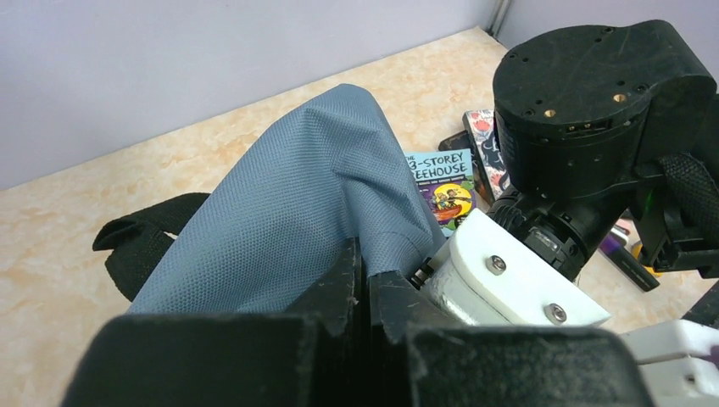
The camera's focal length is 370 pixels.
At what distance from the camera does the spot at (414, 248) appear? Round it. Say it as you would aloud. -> Thirteen centimetres.
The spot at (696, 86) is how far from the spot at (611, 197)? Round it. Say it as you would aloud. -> Six centimetres.
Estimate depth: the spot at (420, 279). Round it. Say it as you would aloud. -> Thirteen centimetres.
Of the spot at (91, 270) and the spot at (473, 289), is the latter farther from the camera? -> No.
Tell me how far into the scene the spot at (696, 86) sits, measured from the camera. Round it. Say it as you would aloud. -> Twelve centimetres.
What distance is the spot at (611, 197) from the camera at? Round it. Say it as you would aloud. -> Seventeen centimetres.
